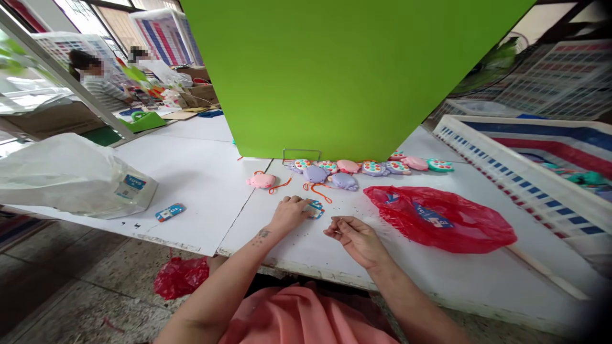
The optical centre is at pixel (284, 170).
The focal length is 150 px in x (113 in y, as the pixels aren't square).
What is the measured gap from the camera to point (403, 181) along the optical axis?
0.519m

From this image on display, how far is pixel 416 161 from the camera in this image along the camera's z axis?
57.8 cm

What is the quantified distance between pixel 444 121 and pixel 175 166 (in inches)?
52.24

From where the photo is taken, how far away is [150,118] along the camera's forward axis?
34.27 inches

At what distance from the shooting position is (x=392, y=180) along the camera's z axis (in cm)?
52.7

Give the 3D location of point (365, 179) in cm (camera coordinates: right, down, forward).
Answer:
(29.1, 4.2, 53.2)

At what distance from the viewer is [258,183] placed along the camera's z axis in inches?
19.00

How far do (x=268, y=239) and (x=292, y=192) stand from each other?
21.6 centimetres

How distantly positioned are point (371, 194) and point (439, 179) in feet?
1.082

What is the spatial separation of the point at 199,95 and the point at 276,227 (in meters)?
1.429

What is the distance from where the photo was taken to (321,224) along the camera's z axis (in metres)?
0.398

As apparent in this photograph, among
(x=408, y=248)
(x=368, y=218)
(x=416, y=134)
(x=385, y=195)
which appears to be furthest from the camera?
(x=416, y=134)

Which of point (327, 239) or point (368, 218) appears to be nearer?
point (327, 239)

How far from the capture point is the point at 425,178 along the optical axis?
0.536 m

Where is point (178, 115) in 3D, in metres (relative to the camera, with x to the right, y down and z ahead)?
(-0.780, -0.549, 1.097)

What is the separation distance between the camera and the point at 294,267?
32.0cm

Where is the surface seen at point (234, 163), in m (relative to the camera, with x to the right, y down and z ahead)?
(-0.211, -0.045, 0.634)

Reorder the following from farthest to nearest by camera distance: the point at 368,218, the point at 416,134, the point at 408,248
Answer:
the point at 416,134 → the point at 368,218 → the point at 408,248

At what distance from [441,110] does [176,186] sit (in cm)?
363.1

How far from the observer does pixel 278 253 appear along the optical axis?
0.342 metres

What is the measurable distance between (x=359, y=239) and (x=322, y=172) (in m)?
0.291

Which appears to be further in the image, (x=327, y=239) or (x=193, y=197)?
(x=193, y=197)
